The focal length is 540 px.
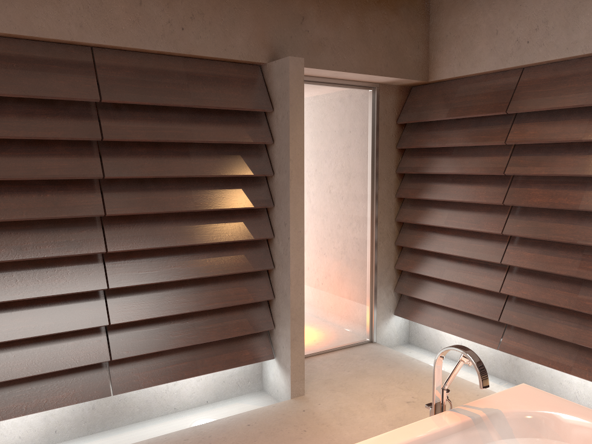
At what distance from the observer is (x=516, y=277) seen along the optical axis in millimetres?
3380

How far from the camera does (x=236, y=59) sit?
3100 millimetres

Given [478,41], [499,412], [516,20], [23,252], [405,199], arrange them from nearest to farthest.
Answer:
[499,412] < [23,252] < [516,20] < [478,41] < [405,199]

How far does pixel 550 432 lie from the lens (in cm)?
192

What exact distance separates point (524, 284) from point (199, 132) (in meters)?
2.17

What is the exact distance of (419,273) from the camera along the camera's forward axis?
4.02 m

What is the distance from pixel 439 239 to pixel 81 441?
263 cm

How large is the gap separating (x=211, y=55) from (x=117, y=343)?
1653mm

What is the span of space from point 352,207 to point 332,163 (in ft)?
1.22

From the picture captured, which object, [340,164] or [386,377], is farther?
[340,164]

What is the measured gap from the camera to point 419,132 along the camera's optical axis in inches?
158

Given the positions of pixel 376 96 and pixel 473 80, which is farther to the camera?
pixel 376 96

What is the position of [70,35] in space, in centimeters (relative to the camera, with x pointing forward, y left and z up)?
(262, 110, 91)

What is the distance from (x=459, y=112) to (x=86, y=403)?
292 centimetres

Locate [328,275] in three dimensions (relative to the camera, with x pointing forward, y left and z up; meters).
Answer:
(3.95, -0.24, -0.39)

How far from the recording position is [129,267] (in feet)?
9.35

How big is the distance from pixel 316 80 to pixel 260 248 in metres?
1.28

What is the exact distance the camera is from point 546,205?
3120mm

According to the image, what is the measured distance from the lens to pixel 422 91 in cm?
406

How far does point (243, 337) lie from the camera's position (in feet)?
10.8

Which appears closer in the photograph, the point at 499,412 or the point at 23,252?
the point at 499,412

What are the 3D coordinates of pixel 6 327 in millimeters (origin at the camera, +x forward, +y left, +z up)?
(2545, 1364, -498)

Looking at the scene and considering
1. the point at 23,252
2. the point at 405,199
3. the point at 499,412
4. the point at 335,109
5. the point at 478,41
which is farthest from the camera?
the point at 405,199
